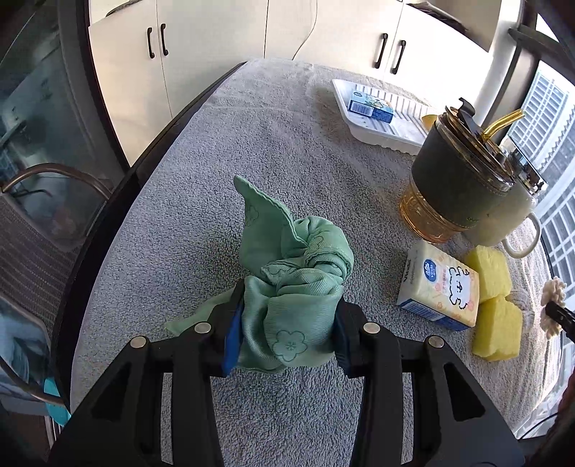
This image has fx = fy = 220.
lens-to-box near (370, 107) distance ... 28.6 centimetres.
the tumbler near (456, 187) / the surface at (439, 100) distance ... 70.7 centimetres.
closer to viewer the surface at (254, 144) vs the surface at (208, 69) ... The surface at (254, 144).
straight-line distance the surface at (374, 134) to the surface at (99, 244) ... 31.0 centimetres.
